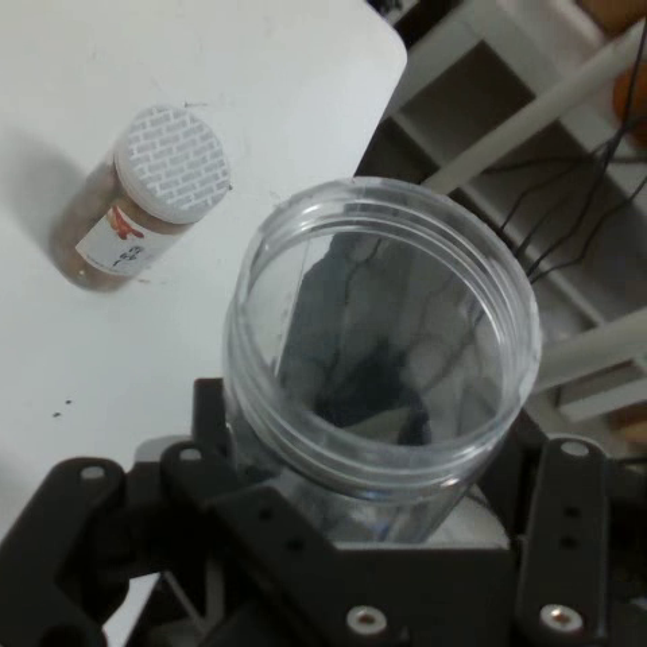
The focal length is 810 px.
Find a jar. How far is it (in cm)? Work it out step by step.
Pixel: (163, 175)
Opposite edges: (101, 165), (175, 239)
Size in the image = √((175 − 101)² + (239 − 165)²) = 105 px
Physical size ≈ 5.7 cm
Distance from the camera = focal length × physical size ÷ size in the image = 810 × 5.7 ÷ 105 = 44.0 cm
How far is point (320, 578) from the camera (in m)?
0.103
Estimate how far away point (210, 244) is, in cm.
58.2
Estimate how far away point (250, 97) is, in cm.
65.5
